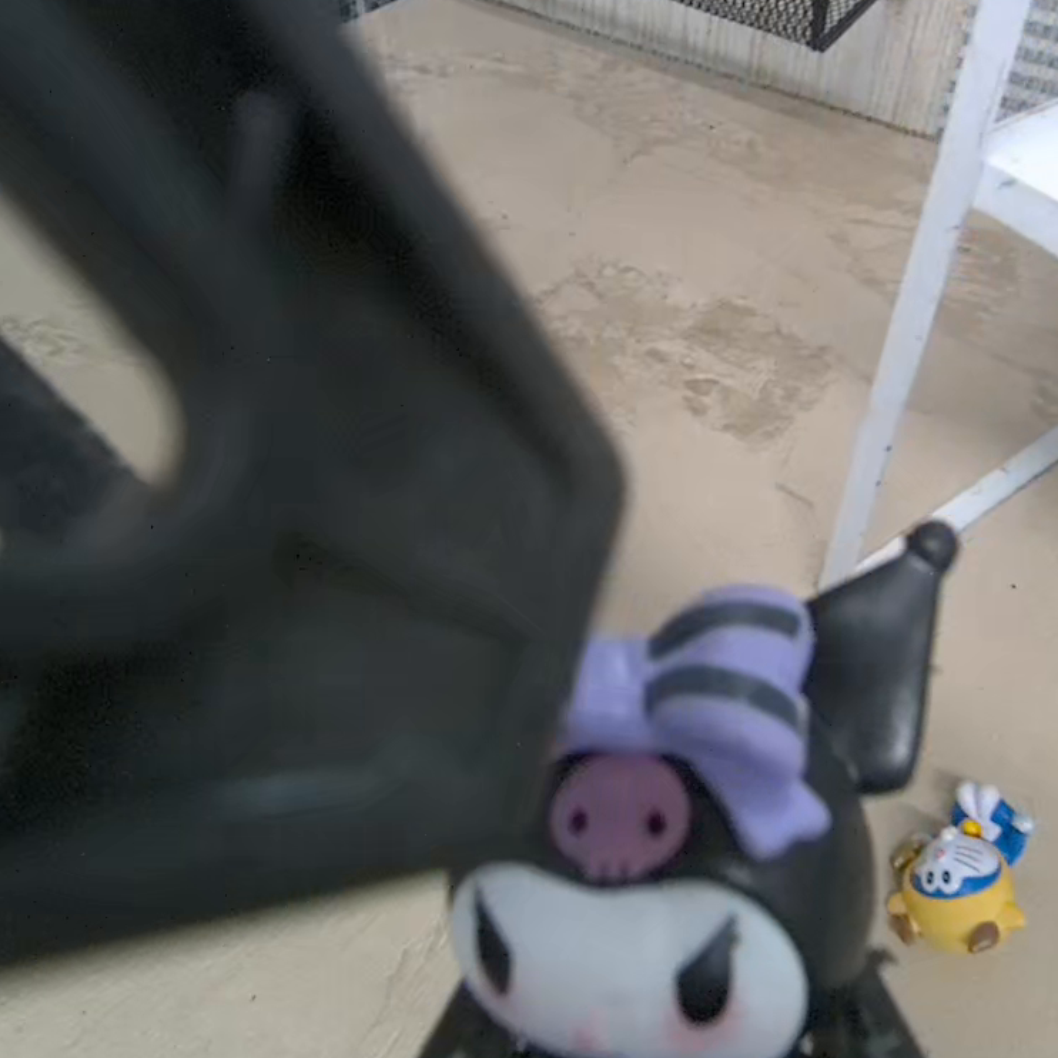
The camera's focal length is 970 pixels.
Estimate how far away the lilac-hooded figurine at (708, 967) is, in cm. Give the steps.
True span ≈ 3.2 cm
Endpoints: (462, 967), (860, 967)
Span in pixels = 860 - 462 = 398 px
Distance = focal length · true span / span in pixels = 970 · 3.2 / 398 = 7.8 cm
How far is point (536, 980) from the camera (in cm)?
7.4
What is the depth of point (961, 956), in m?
0.264
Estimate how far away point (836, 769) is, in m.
0.079
